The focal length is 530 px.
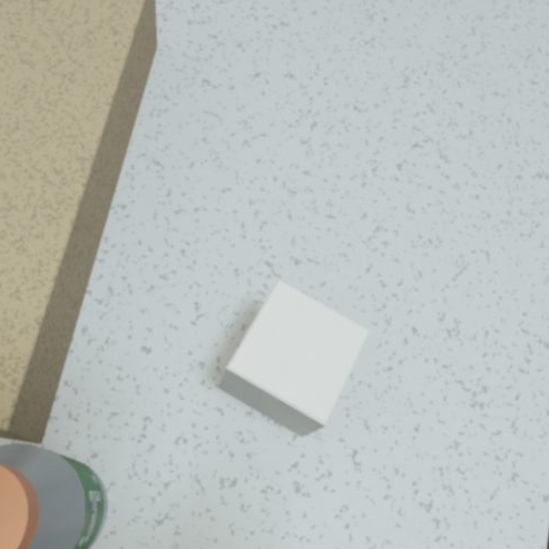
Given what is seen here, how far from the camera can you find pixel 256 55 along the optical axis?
370 mm

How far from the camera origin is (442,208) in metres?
0.346

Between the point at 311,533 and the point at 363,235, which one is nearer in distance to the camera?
the point at 311,533

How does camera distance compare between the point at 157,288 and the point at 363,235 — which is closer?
the point at 157,288

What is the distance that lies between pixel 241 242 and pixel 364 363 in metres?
0.099

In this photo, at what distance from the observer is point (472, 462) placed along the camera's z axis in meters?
0.287

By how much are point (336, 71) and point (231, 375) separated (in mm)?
241

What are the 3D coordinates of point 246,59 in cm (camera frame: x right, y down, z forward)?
(-1.9, -14.9, 36.7)

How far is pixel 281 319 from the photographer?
0.246 meters

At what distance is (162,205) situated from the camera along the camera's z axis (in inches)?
12.35

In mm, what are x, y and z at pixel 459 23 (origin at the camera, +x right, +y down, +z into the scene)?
(144, -195, 416)

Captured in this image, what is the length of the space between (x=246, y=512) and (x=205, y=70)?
273 mm

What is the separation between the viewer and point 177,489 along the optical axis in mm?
257

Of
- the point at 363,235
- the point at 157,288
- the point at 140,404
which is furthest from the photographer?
the point at 363,235

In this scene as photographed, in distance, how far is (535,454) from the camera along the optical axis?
29.4cm

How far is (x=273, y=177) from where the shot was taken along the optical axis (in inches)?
13.15

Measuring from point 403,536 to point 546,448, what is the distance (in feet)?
0.315
